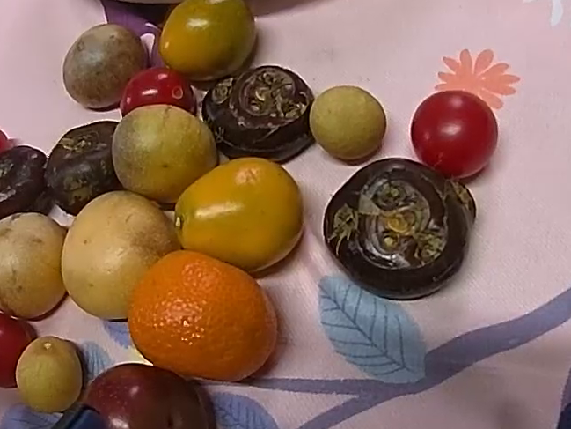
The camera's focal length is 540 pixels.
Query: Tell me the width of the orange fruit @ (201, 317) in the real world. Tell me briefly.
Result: 1.8 inches
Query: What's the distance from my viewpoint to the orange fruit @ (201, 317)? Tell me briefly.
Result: Looks like 5.8 inches.
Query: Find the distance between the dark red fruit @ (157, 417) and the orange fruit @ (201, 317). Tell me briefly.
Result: Estimated: 1.3 inches.
